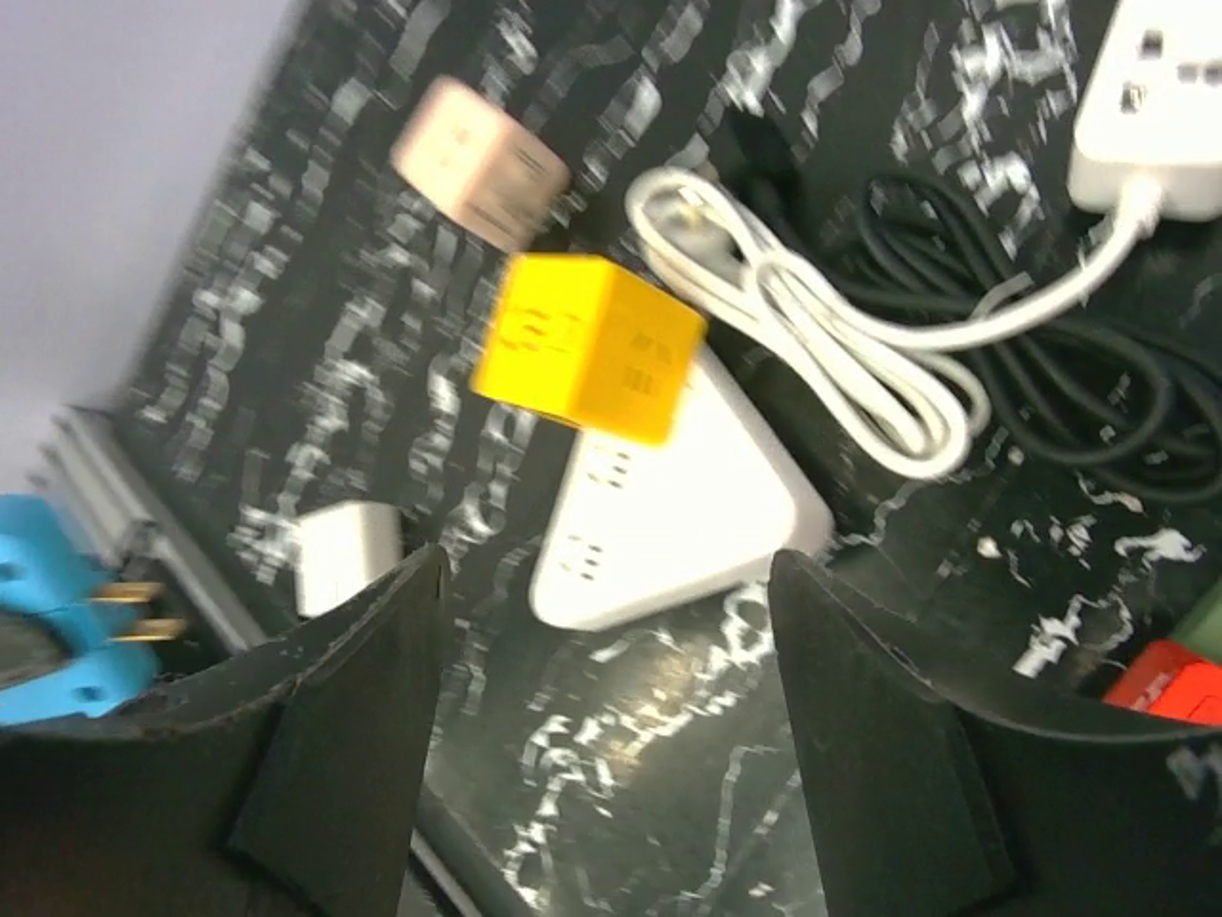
1. What's the grasp width for the yellow cube adapter? Answer in a sentence.
The real-world width of the yellow cube adapter is close to 0.081 m.
2. Give the depth of the yellow cube adapter relative to the camera. Answer in a sentence.
The camera sees the yellow cube adapter at a depth of 0.266 m.
